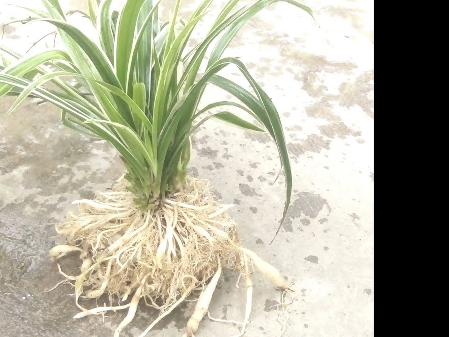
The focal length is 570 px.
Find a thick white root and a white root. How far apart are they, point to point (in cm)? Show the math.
Thick white root: pixel (266, 269), depth ≈ 64.4 cm
White root: pixel (100, 311), depth ≈ 63.9 cm
Gap across the image ≈ 19.1 cm
Depth gap = 64.4 - 63.9 = 0.5 cm
Distance = sqrt(gap across the image^2 + depth gap^2) = sqrt(19.1^2 + 0.5^2) = 19.1 cm
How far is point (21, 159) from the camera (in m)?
0.834
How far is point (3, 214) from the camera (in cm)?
75.7
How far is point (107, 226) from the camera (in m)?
0.650
